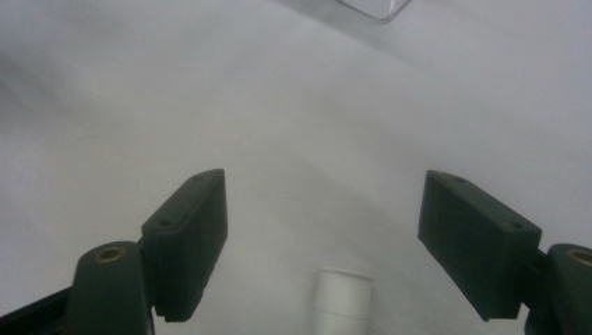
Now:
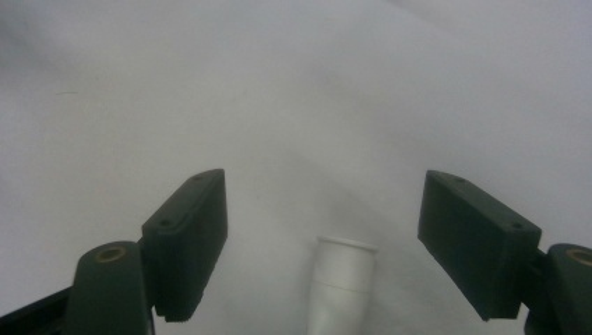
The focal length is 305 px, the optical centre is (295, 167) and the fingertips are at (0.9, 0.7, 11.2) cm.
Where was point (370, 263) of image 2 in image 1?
[368, 290]
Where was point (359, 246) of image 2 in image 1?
[357, 275]
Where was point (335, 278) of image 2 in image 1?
[334, 305]
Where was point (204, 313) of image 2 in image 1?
out of view
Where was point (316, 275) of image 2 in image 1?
[317, 304]
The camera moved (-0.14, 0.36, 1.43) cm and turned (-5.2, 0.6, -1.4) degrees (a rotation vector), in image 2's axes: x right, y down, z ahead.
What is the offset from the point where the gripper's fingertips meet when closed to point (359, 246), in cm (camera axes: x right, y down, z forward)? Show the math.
Match in image 1: (357, 275)
Lens distortion: small
Corrected for the turn = (357, 275) rotated by (5.2, -0.6, 1.4) degrees = (350, 246)
Disparity in x = 350 - 359 = -9 px, too small to triangulate
Estimated depth ≈ 11.8 cm
Right of the camera = (x - centre x) * depth / focal length = (359 - 295) * 11.8 / 305 = 2.5 cm
Down from the camera = (y - centre y) * depth / focal length = (246 - 167) * 11.8 / 305 = 3.1 cm
From the fingertips = (right, down, depth) - fingertips = (2.5, 3.1, 11.8) - (0.9, 0.7, 11.2) = (1.6, 2.4, 0.6) cm
Would the fingertips close on that exact spot? no
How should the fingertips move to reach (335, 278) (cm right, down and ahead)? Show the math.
Match in image 1: (334, 305)
Lens distortion: small
Corrected for the turn = (334, 305) rotated by (5.2, -0.6, 1.4) degrees = (326, 274)
Disparity in x = 326 - 335 = -9 px, too small to triangulate
Estimated depth ≈ 11.7 cm
Right of the camera = (x - centre x) * depth / focal length = (335 - 295) * 11.7 / 305 = 1.5 cm
Down from the camera = (y - centre y) * depth / focal length = (278 - 167) * 11.7 / 305 = 4.3 cm
From the fingertips = (right, down, depth) - fingertips = (1.5, 4.3, 11.7) - (0.9, 0.7, 11.2) = (0.6, 3.6, 0.5) cm
Would the fingertips close on that exact spot? no
